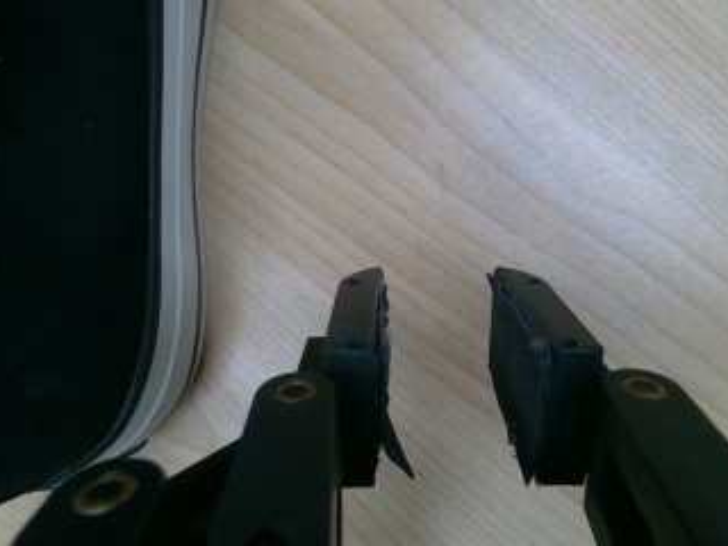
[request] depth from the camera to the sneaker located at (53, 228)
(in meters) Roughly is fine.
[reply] It's roughly 0.10 meters from the lens.
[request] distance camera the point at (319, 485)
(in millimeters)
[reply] Looks like 54 millimeters.
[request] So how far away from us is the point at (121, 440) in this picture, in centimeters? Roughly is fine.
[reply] Close to 12 centimeters.
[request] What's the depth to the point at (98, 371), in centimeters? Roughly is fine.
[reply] 10 centimeters from the camera.
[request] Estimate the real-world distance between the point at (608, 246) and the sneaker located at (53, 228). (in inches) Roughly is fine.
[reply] That's roughly 5 inches.
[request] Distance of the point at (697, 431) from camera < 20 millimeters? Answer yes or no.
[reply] no
